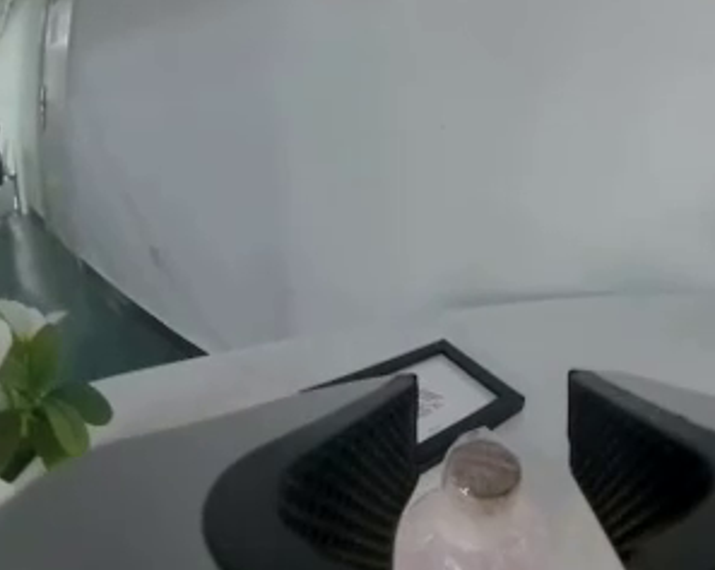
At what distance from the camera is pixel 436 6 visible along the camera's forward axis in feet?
1.849

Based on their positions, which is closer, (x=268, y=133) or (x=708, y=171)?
(x=708, y=171)

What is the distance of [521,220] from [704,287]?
1.210 ft

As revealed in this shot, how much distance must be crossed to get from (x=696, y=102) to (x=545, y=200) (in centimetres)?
32.4

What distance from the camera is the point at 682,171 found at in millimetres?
406

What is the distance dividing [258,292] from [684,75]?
1201 mm

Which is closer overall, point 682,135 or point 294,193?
point 682,135

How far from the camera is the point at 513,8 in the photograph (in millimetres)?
479

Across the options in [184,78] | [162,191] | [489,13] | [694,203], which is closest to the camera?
[694,203]

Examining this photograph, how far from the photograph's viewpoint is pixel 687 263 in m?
0.452

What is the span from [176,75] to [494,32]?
1104 millimetres

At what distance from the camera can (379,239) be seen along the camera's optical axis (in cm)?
82.8

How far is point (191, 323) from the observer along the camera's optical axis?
1.541m

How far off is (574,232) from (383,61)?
52.4 cm

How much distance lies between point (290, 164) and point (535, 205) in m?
0.618

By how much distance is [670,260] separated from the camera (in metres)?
0.470

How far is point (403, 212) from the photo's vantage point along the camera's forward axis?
76.6cm

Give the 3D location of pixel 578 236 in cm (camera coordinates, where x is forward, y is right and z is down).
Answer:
(55.8, 38.6, -7.5)

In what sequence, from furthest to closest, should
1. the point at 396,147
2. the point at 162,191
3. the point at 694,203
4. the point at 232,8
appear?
the point at 162,191
the point at 232,8
the point at 396,147
the point at 694,203

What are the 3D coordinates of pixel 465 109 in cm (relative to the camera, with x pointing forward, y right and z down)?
(60.4, 18.6, -32.7)

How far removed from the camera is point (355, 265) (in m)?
0.899

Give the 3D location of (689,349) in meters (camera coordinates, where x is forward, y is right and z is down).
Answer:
(0.334, 0.398, 0.108)

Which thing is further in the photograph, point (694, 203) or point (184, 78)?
point (184, 78)
